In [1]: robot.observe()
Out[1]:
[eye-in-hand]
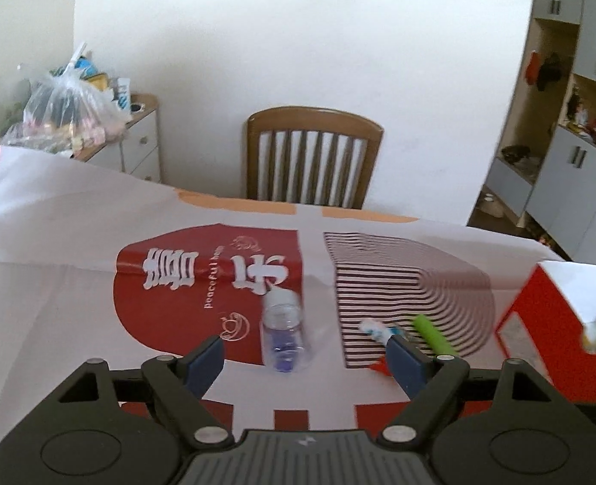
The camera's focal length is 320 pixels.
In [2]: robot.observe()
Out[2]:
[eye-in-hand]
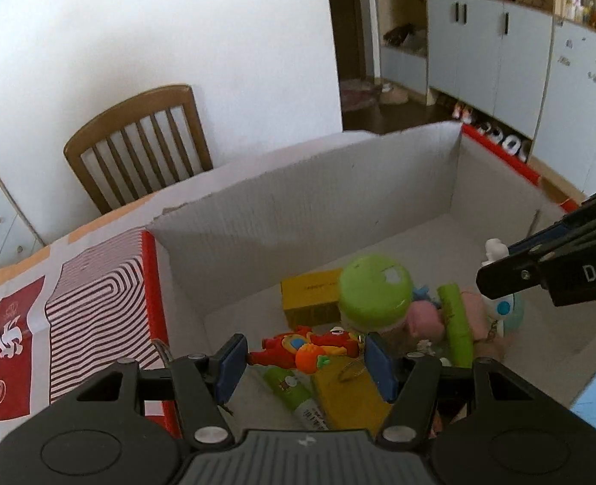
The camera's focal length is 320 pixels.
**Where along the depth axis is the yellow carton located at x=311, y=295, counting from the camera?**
23.5 cm

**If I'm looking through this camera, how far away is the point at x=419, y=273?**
27.3 cm

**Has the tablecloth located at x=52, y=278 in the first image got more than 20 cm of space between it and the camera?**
yes

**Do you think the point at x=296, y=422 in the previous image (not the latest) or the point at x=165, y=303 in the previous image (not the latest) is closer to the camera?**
the point at x=296, y=422 in the previous image (not the latest)

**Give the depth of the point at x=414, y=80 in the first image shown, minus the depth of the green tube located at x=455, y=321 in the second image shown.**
75.8 cm

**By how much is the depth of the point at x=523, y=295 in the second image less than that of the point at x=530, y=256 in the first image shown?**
24.2 cm

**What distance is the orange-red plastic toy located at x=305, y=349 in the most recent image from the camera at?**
14.1 cm

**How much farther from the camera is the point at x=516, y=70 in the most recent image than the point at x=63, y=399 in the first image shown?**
127.5 cm

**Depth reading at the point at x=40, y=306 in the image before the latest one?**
27.0 cm

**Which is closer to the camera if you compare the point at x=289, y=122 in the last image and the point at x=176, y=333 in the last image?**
the point at x=176, y=333 in the last image

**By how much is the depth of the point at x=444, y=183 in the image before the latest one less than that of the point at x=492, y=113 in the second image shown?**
48.3 cm

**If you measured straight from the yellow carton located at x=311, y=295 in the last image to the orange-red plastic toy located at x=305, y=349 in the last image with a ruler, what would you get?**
9.5 cm

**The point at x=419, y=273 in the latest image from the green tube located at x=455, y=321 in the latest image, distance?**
7.7 cm

